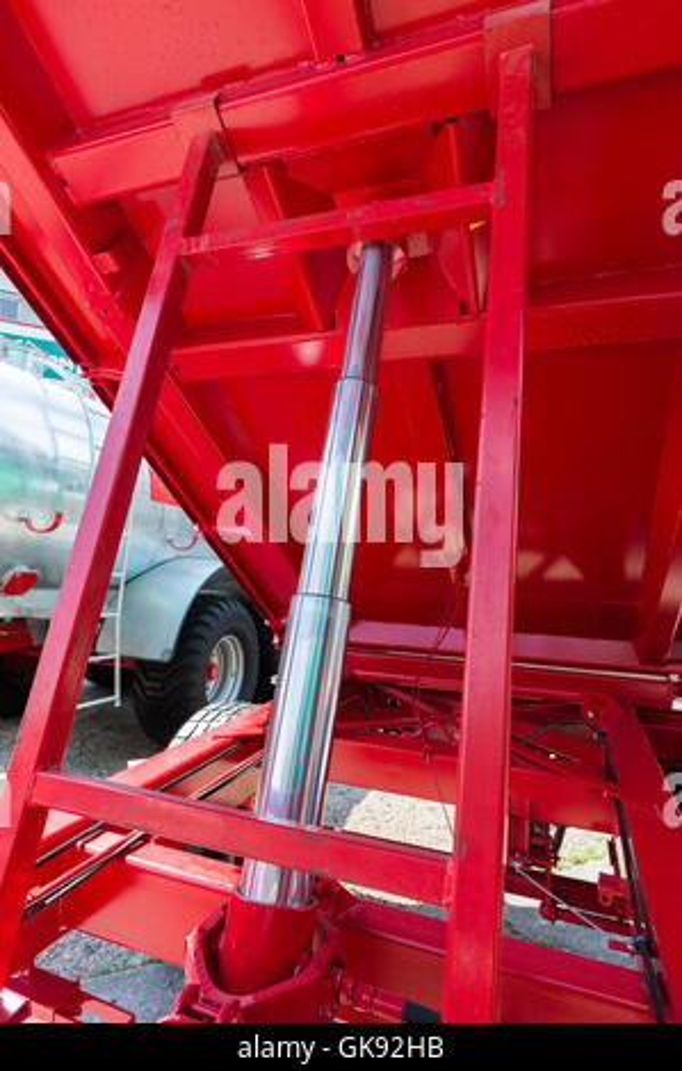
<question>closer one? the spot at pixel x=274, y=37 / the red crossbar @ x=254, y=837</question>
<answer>red crossbar @ x=254, y=837</answer>
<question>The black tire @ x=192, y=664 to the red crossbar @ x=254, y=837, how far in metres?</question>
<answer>3.36</answer>
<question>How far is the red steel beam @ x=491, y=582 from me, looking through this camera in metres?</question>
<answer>1.23</answer>
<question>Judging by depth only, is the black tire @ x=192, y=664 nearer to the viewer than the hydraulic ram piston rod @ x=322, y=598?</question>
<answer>no</answer>
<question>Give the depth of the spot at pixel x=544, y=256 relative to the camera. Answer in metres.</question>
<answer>1.97</answer>
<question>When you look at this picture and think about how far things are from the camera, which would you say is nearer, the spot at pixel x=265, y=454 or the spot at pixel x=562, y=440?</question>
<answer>spot at pixel x=562, y=440</answer>
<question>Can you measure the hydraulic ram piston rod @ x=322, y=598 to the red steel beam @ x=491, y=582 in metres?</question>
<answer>0.43</answer>
